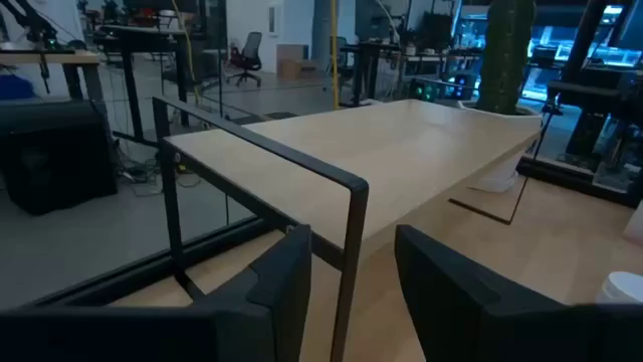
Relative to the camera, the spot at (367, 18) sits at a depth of 3.67 m.
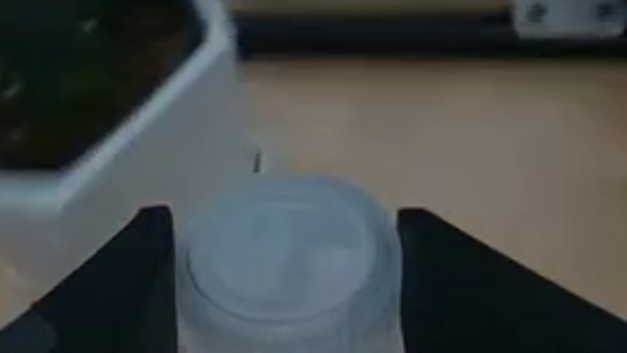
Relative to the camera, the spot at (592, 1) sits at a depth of 0.38 m.
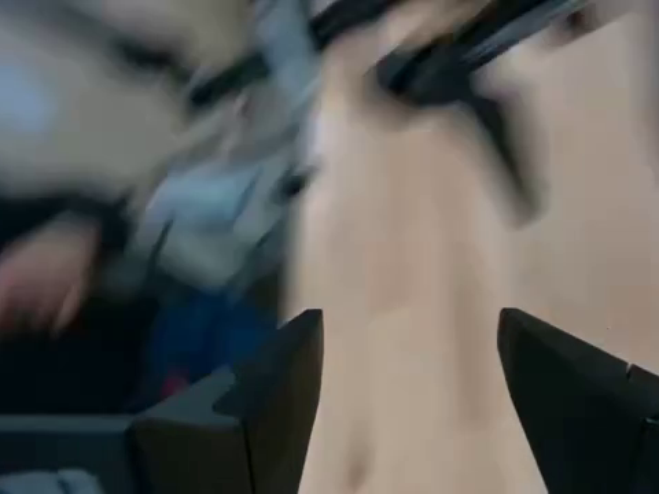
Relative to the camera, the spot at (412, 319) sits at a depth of 0.34 m.
